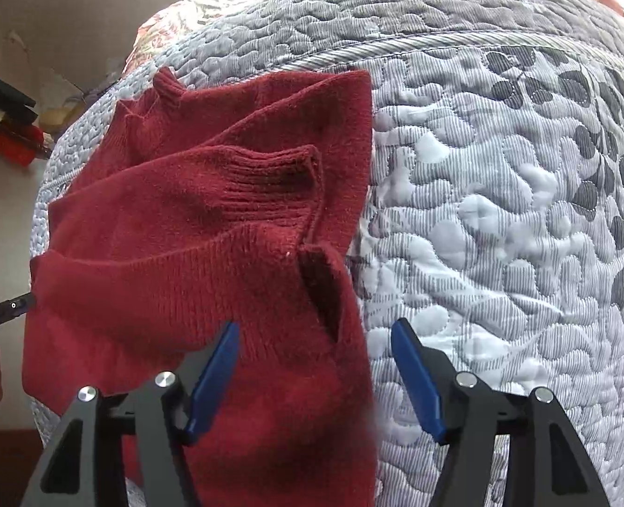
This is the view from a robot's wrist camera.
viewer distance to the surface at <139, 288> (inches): 7.2
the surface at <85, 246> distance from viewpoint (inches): 10.0
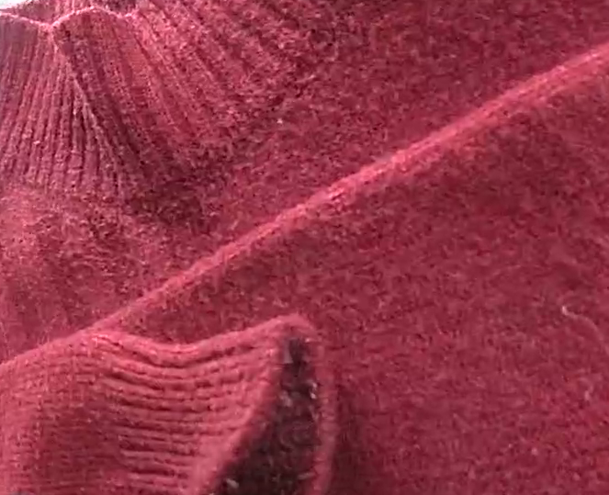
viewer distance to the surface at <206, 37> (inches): 5.0
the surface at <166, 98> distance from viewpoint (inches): 5.2
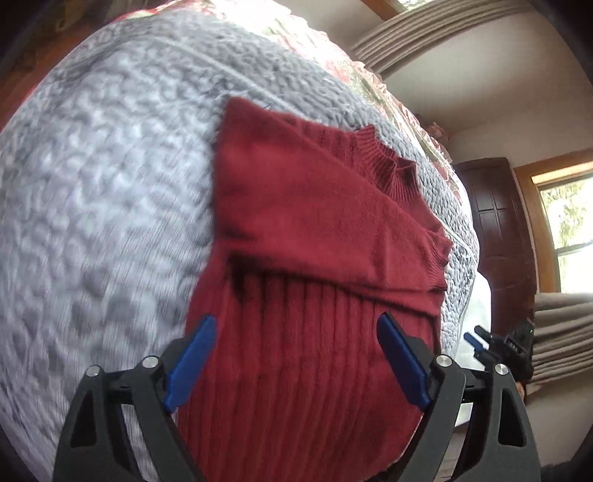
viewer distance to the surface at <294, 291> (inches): 8.4
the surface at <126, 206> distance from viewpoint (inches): 5.2
